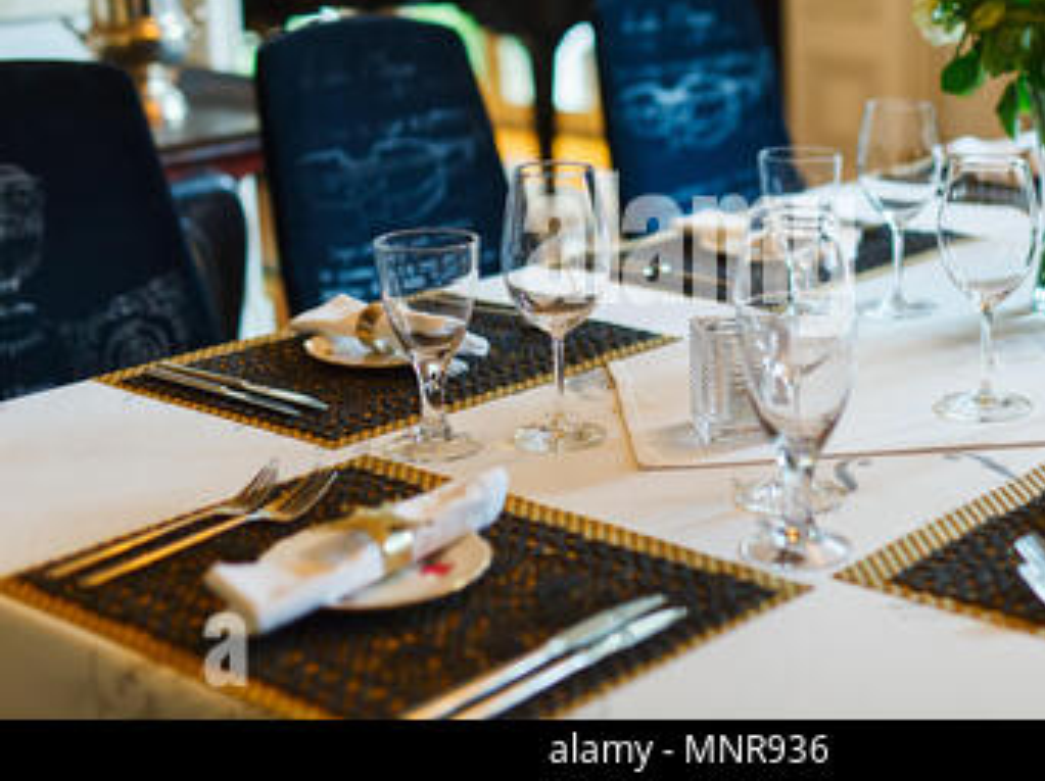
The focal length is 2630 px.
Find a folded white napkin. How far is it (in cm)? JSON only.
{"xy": [350, 555], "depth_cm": 147.4}
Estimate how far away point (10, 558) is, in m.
1.570
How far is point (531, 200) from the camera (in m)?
1.800
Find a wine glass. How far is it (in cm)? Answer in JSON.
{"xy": [795, 365], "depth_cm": 152.6}
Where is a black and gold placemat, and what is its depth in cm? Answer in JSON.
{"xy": [384, 387], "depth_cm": 189.3}
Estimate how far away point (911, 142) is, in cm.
213.6
